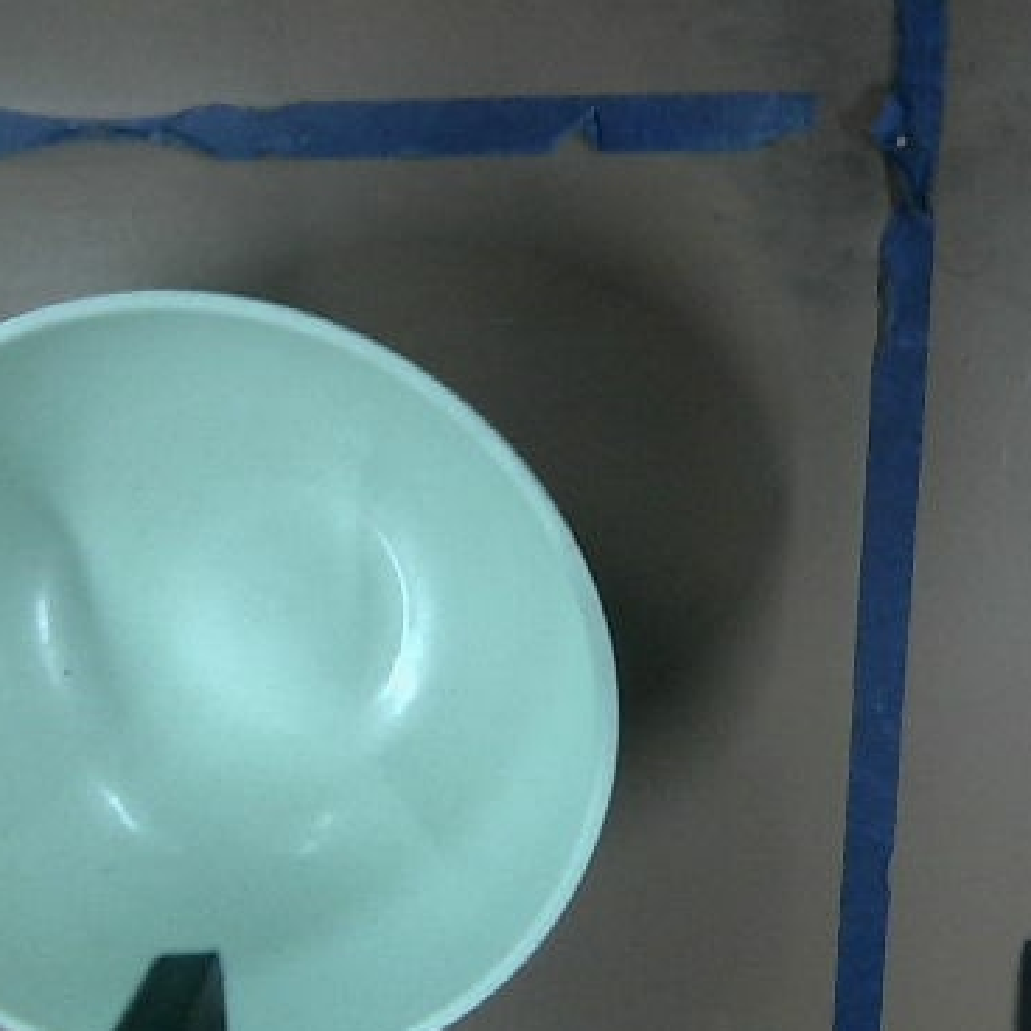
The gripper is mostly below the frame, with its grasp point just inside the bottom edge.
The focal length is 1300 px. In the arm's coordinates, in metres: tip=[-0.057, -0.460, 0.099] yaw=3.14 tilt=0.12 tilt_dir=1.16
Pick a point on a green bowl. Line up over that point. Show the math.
Green bowl: pixel (191, 637)
Where the gripper would land: (609, 815)
Error right in the picture ~ -0.082 m
Error up in the picture ~ 0.015 m
Picture right, in the arm's axes = (cos(yaw), sin(yaw)) = (cos(3.14), sin(3.14)) = (-1.000, 0.002)
Picture up, in the arm's axes = (-sin(yaw), cos(yaw)) = (-0.002, -1.000)
Move = error right * picture right + error up * picture up = -0.082 * (-1.000, 0.002) + 0.015 * (-0.002, -1.000) = (0.082, -0.015) m
New position = tip + move = (-0.057, -0.460) + (0.082, -0.015) = (0.025, -0.475) m
Distance to move = sqrt(0.082**2 + (-0.015)**2) = 0.083 m
Lined up before the move (within 0.02 m)? 0.083 >= 0.02, so no
